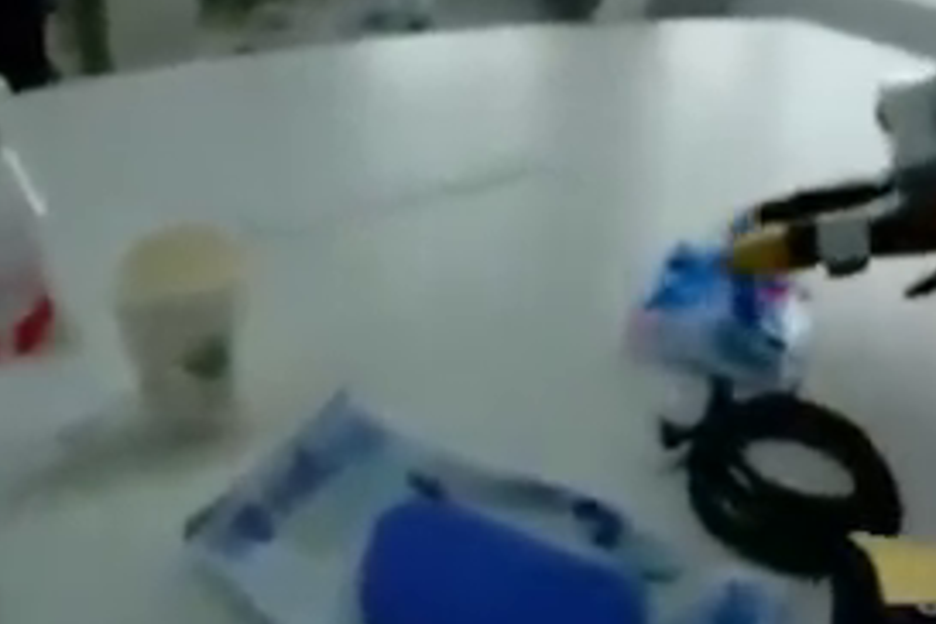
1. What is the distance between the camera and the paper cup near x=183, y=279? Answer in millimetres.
315 millimetres
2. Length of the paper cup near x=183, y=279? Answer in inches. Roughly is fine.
4 inches
